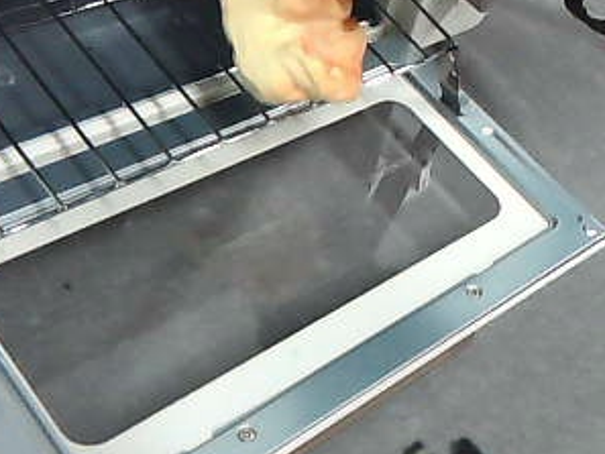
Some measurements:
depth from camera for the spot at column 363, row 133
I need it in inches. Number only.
20.2
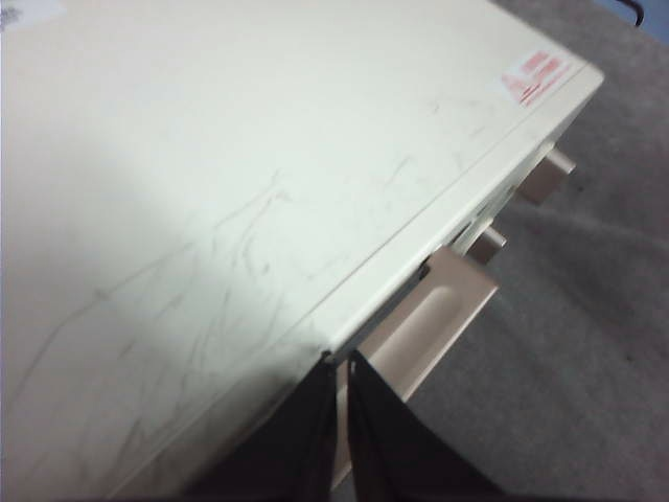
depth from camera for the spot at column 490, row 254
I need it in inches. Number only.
13.3
